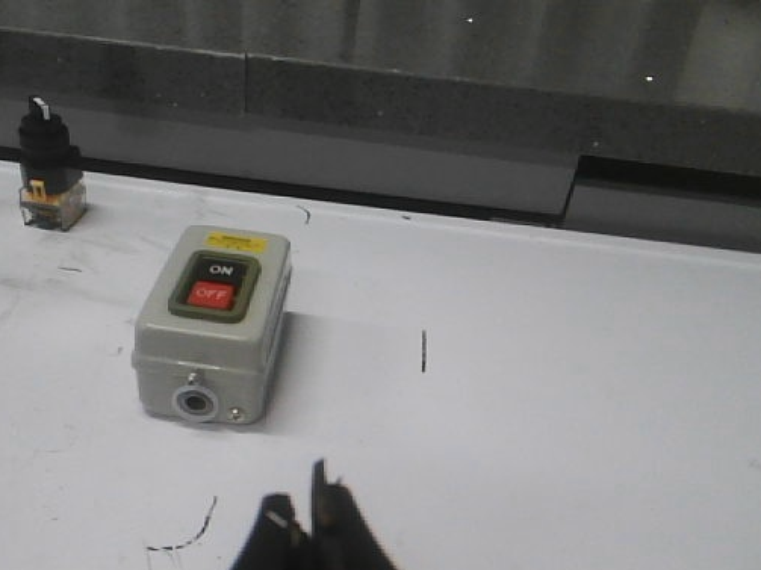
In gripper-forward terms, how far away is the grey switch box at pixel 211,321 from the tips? I'd say 20.1 cm.
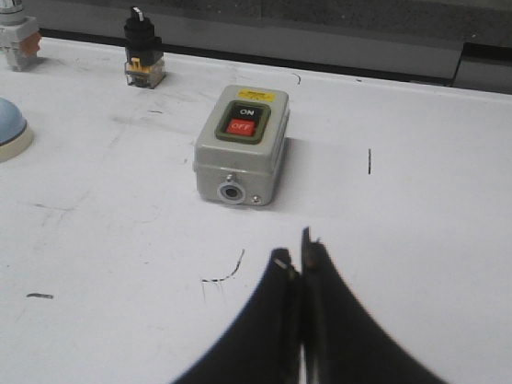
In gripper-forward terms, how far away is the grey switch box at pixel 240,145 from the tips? I'd say 20.0 cm.
